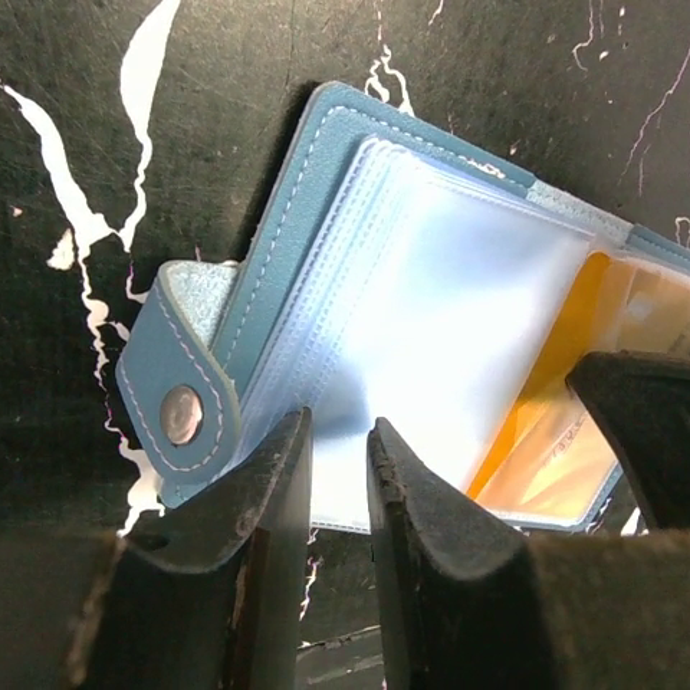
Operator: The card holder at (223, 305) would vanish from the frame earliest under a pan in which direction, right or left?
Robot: right
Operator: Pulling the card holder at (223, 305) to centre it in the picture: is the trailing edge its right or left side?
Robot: left
